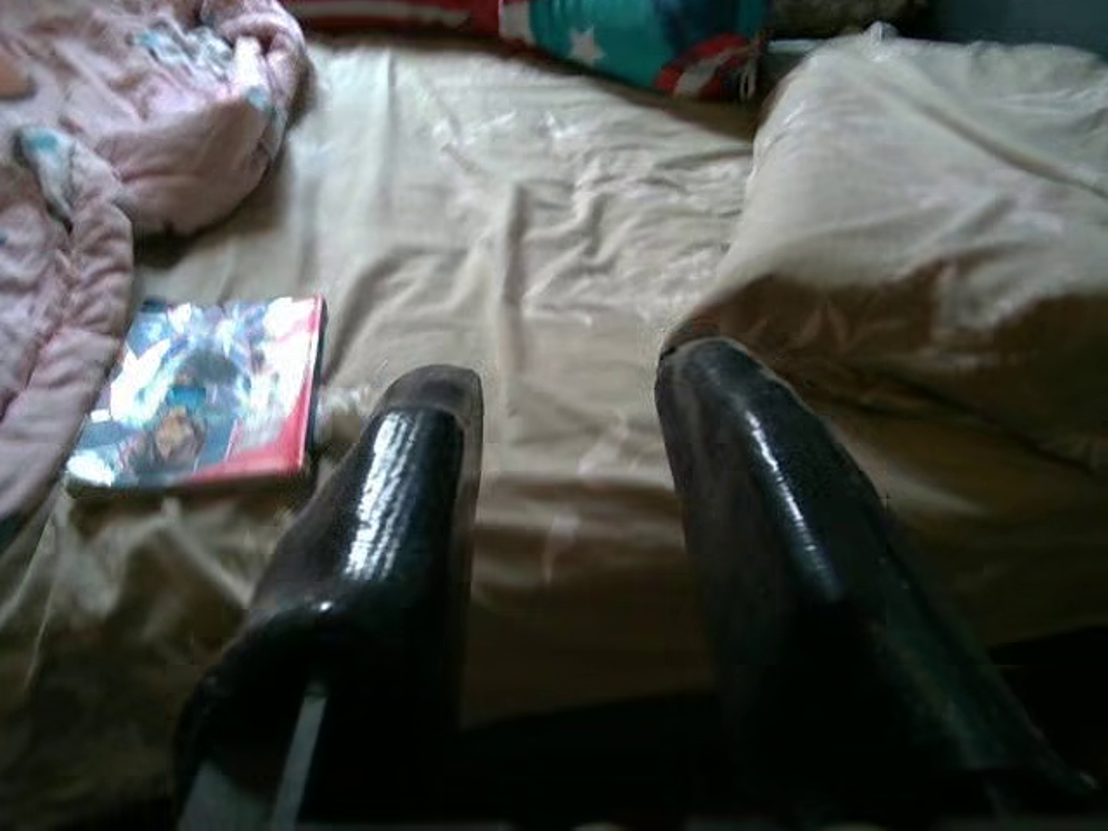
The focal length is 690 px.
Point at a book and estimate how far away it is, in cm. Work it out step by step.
Location: (210, 395)
Opposite edges: (99, 398), (314, 393)
Span in pixels = √((314 − 99)² + (398 − 393)²) = 215 px
True span ≈ 15.7 cm
Depth = focal length × true span / span in pixels = 690 × 15.7 / 215 = 50.4 cm
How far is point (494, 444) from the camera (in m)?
0.528
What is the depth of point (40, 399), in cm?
51.2
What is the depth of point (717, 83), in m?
0.978
